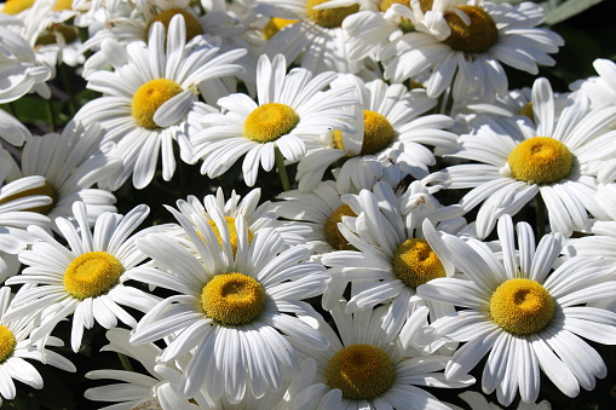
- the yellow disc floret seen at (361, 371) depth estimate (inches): 17.2
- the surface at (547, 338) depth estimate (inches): 17.1
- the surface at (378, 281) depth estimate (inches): 18.2
